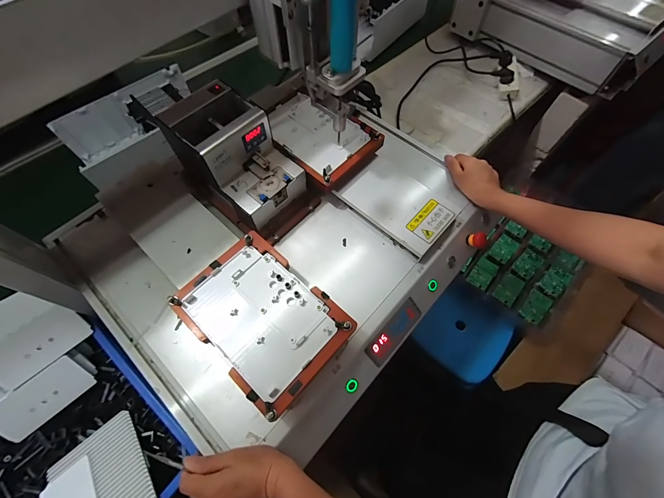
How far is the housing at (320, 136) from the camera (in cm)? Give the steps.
Endpoints: (277, 107), (349, 157)
Real size ≈ 16.8 cm
Size in pixels = √((349 - 277)² + (157 - 107)²) = 88 px
Focal length ≈ 300 px
Depth = focal length · real size / size in pixels = 300 · 16.8 / 88 = 57.3 cm
